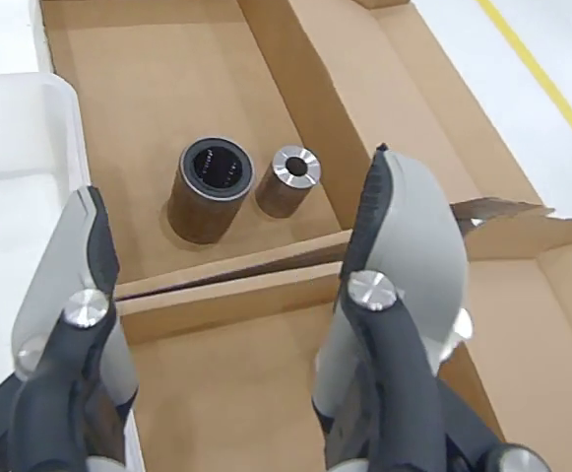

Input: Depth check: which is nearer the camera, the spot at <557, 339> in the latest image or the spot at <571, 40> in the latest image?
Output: the spot at <557, 339> in the latest image
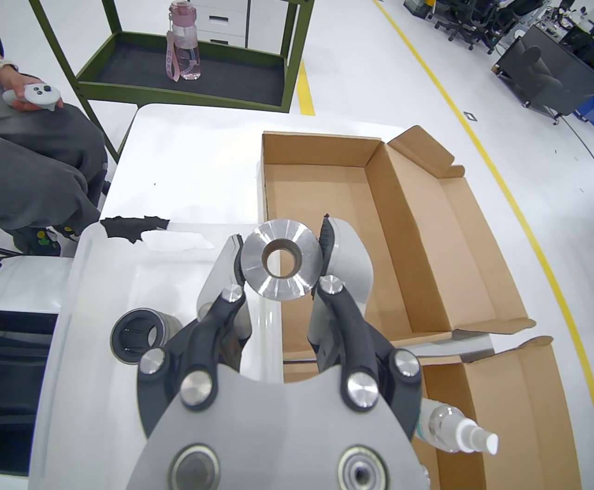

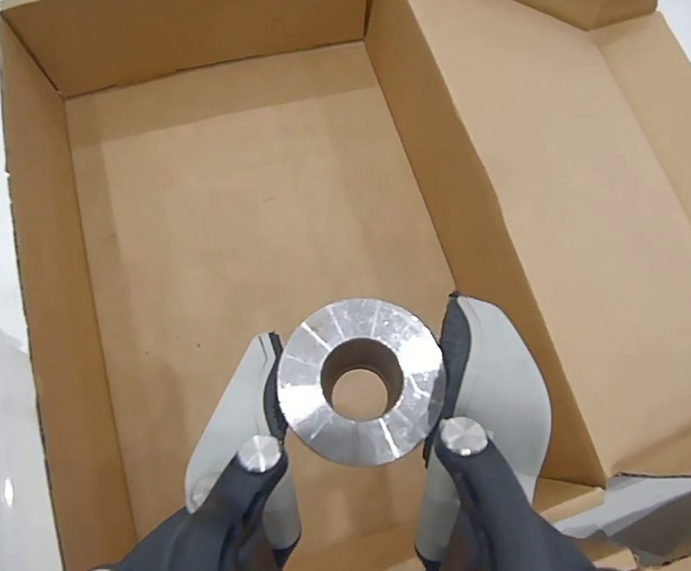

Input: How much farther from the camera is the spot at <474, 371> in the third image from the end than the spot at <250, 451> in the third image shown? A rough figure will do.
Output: 23 cm
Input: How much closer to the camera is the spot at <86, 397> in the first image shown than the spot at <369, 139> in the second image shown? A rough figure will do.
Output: 30 cm
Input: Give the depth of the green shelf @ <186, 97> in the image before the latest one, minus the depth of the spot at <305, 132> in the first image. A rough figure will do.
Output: 24 cm
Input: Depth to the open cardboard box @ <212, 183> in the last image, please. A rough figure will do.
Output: 29 cm
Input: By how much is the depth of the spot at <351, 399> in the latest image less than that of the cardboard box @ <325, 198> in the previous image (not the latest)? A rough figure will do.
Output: 14 cm
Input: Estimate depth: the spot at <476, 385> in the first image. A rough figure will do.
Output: 32 cm
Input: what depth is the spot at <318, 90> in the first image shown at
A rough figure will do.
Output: 40 cm
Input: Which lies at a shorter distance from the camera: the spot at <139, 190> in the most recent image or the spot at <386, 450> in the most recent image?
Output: the spot at <386, 450> in the most recent image
